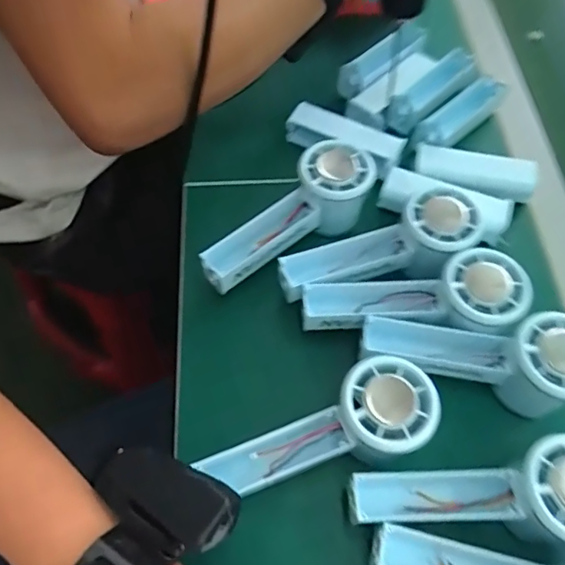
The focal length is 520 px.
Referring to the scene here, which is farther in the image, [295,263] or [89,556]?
[295,263]

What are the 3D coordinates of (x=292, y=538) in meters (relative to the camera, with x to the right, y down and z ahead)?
(0.007, 0.161, 0.324)

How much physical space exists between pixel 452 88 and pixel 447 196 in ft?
0.515

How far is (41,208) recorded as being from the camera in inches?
22.09

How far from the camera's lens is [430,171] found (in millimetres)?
436

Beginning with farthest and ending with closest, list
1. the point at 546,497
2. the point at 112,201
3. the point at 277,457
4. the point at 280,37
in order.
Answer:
the point at 112,201 > the point at 280,37 > the point at 277,457 > the point at 546,497

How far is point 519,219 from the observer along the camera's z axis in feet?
1.503

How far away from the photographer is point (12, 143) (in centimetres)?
48.9

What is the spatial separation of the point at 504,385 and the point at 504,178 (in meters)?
0.179

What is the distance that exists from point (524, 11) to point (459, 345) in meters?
1.546

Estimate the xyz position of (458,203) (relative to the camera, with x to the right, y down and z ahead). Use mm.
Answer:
(129, -58, 379)

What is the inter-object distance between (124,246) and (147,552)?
0.458 metres

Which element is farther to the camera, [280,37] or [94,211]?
[94,211]

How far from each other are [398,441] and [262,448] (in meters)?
0.083

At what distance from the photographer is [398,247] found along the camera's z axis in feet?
1.280

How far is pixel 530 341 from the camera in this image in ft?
1.085

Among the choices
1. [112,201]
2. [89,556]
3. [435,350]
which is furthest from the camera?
[112,201]

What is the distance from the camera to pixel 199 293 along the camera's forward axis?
422mm

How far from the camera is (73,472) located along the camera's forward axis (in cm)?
27.6

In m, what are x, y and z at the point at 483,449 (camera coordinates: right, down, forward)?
(0.142, 0.118, 0.365)

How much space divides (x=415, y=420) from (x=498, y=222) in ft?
0.612

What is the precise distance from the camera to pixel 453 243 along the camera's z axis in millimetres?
365

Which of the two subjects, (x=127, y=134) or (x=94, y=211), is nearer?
(x=127, y=134)
